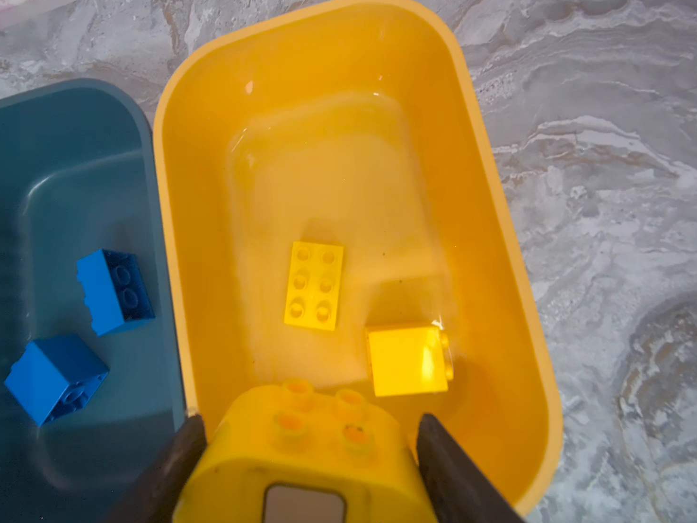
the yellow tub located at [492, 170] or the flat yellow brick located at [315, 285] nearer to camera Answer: I'd say the yellow tub.
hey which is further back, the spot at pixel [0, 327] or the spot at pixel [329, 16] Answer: Probably the spot at pixel [0, 327].
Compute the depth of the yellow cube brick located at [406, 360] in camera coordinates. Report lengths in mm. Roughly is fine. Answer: Approximately 178 millimetres.
